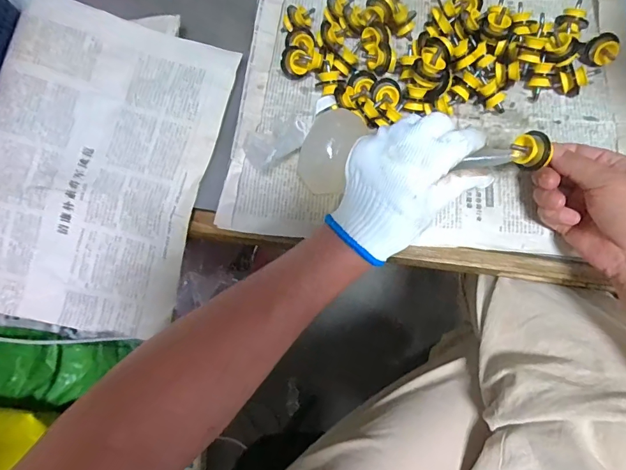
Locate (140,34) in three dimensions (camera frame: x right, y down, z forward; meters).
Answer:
(-0.190, -0.226, 0.446)

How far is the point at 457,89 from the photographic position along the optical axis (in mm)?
395

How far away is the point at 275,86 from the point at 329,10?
106mm

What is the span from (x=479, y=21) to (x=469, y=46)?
0.114 feet

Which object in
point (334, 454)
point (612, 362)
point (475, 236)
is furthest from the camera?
point (334, 454)

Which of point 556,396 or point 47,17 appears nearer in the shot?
point 556,396

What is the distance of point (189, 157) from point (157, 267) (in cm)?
12.1

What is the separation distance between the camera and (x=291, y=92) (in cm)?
43.9

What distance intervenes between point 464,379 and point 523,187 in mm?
210

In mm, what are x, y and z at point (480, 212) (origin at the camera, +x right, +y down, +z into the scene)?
(166, -22, 376)

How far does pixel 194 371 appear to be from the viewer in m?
0.300

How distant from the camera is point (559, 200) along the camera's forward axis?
313mm

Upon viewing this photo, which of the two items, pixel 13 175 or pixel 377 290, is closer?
pixel 13 175

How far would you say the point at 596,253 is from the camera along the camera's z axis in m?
0.304

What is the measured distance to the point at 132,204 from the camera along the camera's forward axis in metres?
0.434

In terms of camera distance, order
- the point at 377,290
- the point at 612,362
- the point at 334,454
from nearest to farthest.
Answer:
the point at 612,362 < the point at 334,454 < the point at 377,290

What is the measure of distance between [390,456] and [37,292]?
387mm

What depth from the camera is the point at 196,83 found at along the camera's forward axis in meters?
0.437

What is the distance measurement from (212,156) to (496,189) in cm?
29.6

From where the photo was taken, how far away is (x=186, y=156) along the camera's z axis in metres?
0.430

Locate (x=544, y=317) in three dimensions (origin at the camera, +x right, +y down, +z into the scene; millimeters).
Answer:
(217, 76, 359)

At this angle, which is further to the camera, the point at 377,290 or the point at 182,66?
the point at 377,290

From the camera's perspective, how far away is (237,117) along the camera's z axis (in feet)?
1.430
